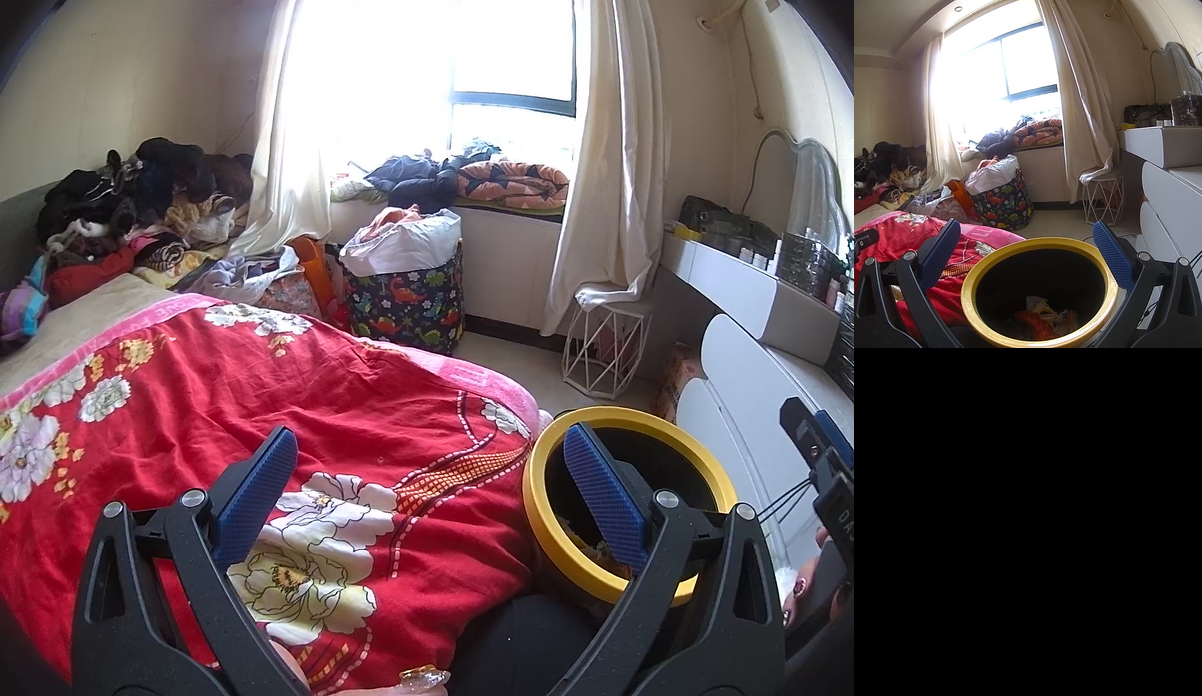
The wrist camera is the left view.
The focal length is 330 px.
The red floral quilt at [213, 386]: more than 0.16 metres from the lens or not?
Yes.
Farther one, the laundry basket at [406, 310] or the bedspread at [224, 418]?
The laundry basket.
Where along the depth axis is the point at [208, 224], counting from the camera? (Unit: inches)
53.4 inches.
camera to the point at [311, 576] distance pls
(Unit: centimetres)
18.2 centimetres.
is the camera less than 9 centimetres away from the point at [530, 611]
No.
